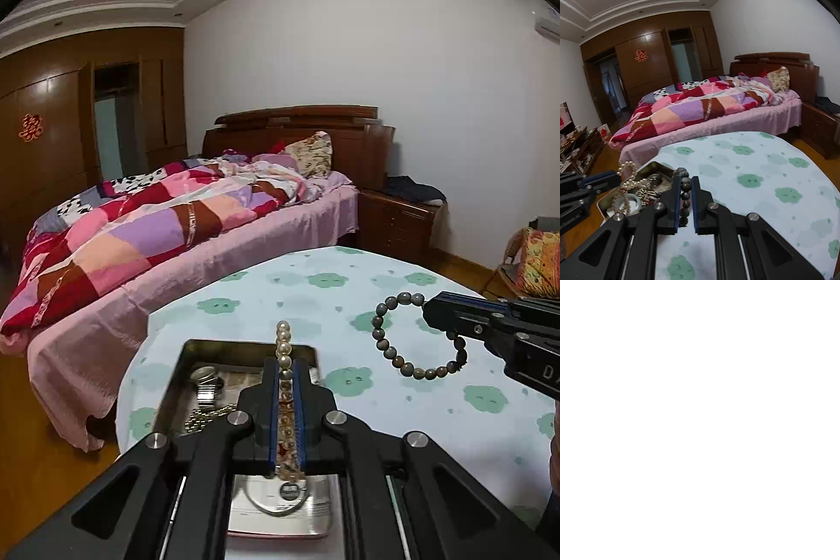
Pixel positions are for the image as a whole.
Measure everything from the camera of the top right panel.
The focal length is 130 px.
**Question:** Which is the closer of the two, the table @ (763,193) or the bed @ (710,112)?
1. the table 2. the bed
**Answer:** 1.

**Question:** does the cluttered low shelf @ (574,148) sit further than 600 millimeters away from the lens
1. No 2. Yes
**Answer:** 2.

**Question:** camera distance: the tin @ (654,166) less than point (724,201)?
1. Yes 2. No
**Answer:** 2.

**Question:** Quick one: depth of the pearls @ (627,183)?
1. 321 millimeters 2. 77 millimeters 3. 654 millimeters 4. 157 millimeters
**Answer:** 4.

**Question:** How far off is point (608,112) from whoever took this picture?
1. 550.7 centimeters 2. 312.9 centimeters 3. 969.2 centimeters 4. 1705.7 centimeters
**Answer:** 2.

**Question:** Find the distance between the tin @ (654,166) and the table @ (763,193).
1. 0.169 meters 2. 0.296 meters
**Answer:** 2.

